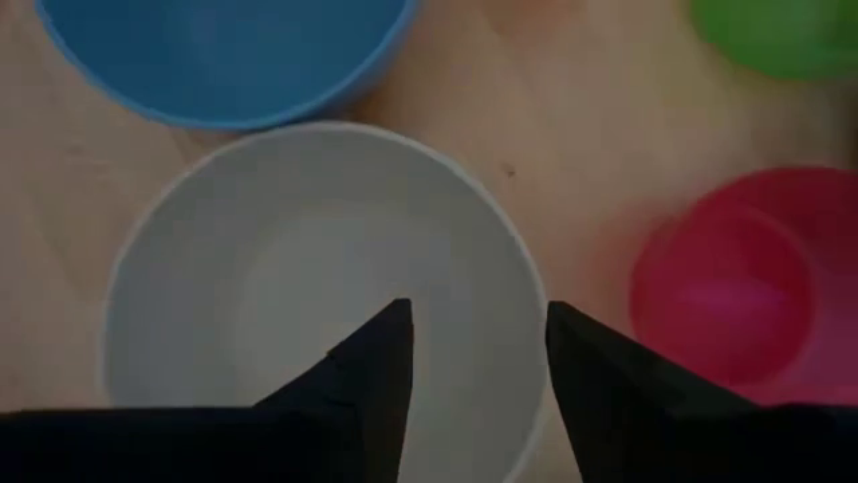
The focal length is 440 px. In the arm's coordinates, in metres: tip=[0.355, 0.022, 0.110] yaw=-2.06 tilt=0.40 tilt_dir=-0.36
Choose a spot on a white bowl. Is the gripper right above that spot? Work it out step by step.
White bowl: pixel (326, 220)
Spot straight below the gripper: (465, 288)
Offset right in the image ≈ -0.072 m
Offset up in the image ≈ 0.034 m
Image right, in the arm's axes = (cos(yaw), sin(yaw)) = (cos(-2.06), sin(-2.06)) = (-0.470, -0.883)
Image up, in the arm's axes = (-sin(yaw), cos(yaw)) = (0.883, -0.470)
Move = offset right × image right + offset up × image up = -0.072 × (-0.470, -0.883) + 0.034 × (0.883, -0.470) = (0.064, 0.048) m
Goal = tip + move = (0.355, 0.022) + (0.064, 0.048) = (0.419, 0.070) m
Distance to move = √(0.064² + 0.048²) = 0.080 m
Lined up (within 0.02 m)? 0.080 ≥ 0.02, so no
